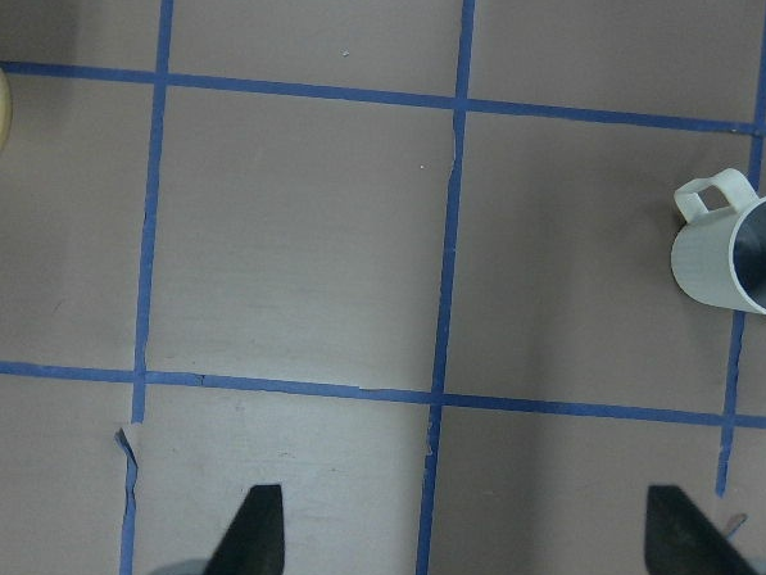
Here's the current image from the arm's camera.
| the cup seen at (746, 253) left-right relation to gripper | right |
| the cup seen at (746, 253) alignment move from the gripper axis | right by 26cm, up by 5cm |
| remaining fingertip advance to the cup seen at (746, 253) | 33cm |
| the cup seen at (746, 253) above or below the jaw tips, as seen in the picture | above |
